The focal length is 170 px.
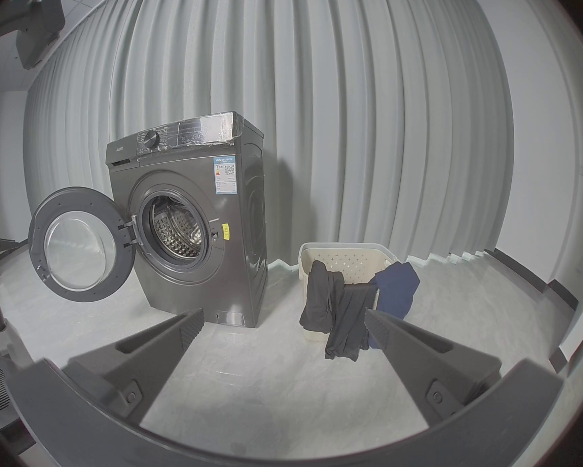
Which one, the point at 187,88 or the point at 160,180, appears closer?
the point at 160,180

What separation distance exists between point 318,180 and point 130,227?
99.9 centimetres

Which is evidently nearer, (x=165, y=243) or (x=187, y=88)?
(x=165, y=243)

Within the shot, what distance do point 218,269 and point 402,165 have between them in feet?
3.958

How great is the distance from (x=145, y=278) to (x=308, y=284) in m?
0.749

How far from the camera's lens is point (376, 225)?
110.2 cm

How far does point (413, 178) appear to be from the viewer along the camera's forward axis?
973 mm

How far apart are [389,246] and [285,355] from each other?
3.334 ft

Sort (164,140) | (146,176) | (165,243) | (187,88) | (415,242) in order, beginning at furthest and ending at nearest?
(415,242) > (187,88) > (165,243) > (146,176) > (164,140)

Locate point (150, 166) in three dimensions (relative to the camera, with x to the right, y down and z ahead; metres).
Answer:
(-0.473, -0.220, 0.454)

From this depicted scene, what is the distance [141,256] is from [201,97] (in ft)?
3.124

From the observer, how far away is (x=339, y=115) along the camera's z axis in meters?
0.822

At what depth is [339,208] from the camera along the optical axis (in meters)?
1.072

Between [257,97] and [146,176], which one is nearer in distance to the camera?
[146,176]

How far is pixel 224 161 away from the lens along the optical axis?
450 mm

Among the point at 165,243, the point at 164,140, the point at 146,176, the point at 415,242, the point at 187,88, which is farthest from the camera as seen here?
the point at 415,242

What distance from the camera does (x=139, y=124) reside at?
0.804 meters

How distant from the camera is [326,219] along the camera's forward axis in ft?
3.564

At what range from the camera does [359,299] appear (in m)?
0.534

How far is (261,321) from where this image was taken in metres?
0.777

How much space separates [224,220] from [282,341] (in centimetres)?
55.4

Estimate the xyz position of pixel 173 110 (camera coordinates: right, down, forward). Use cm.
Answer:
(-73.9, -77.3, 80.0)

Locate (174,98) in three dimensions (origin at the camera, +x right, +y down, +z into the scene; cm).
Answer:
(-73.3, -84.7, 76.8)
